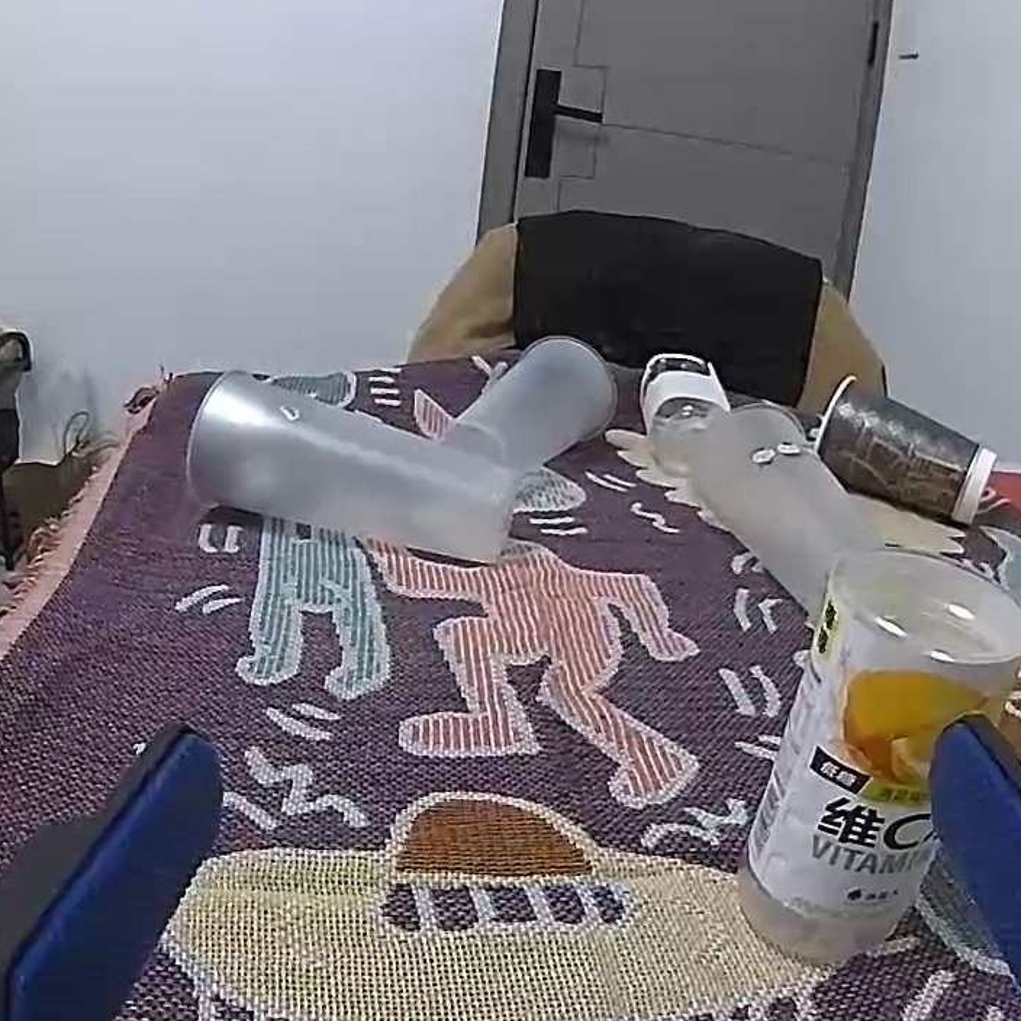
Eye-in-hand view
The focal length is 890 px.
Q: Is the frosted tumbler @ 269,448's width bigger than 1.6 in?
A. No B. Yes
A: B. Yes
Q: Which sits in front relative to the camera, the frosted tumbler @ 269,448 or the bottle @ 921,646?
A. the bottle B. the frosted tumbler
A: A. the bottle
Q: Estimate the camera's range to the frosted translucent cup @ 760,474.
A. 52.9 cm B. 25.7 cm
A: A. 52.9 cm
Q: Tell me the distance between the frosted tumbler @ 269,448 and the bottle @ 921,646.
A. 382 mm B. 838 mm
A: A. 382 mm
